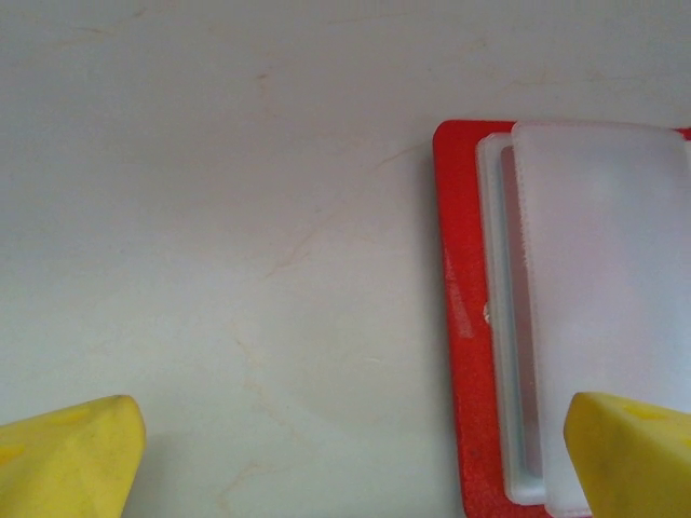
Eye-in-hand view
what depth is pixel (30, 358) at ~11.1 cm
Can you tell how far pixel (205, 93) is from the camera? ~12.6 cm
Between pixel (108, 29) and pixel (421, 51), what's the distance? ~9.6 cm
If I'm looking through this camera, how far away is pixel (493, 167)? ~11.8 cm
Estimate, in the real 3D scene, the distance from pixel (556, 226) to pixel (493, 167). ~2.3 cm
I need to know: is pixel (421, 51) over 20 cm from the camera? no
